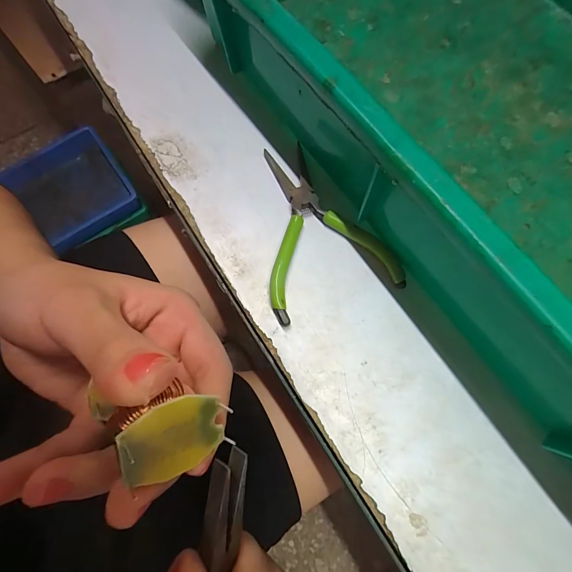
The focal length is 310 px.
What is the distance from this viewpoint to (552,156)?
21.6 cm

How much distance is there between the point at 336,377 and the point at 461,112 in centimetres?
21.0

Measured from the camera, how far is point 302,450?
0.951 feet

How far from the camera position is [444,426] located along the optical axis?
0.166m

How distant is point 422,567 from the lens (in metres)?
0.148

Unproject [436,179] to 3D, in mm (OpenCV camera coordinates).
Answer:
(58, -41, 119)

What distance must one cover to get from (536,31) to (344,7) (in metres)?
0.158

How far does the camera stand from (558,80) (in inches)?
9.40

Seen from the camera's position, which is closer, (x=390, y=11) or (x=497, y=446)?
(x=497, y=446)

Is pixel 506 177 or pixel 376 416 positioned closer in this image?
pixel 376 416

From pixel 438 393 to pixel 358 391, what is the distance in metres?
0.044

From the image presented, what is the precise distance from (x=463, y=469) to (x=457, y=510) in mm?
19

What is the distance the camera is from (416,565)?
0.486 ft

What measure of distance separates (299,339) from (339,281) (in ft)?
0.141

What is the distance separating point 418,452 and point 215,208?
186mm

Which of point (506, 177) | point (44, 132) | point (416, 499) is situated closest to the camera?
point (416, 499)

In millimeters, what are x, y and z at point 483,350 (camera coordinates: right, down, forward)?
(106, 35, 167)

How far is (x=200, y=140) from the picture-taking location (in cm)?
22.1

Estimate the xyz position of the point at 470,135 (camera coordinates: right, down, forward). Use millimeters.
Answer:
(130, -106, 220)

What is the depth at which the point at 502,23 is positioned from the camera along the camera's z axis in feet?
0.837

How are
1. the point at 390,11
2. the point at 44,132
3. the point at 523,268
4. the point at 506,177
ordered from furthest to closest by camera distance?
the point at 44,132, the point at 390,11, the point at 506,177, the point at 523,268

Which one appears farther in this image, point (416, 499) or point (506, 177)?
point (506, 177)

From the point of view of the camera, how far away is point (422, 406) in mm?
169
